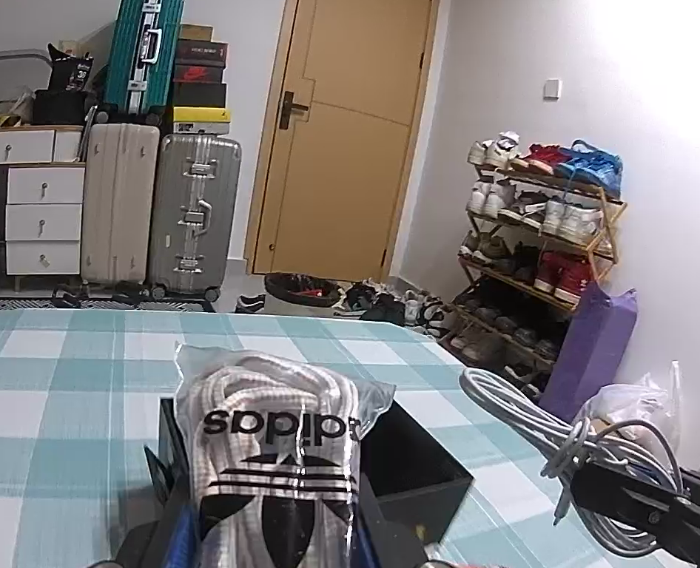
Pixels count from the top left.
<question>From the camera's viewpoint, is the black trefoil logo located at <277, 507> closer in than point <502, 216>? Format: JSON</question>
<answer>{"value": true}</answer>
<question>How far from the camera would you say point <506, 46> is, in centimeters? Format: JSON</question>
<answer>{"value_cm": 207}</answer>
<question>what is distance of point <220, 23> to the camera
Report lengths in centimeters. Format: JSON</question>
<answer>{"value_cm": 204}</answer>
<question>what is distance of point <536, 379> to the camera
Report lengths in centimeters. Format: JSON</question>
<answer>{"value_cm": 164}</answer>
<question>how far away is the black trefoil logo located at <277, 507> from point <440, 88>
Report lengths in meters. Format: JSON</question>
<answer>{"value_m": 2.88}</answer>
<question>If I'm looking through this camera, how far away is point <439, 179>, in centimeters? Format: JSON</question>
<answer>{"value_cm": 262}</answer>
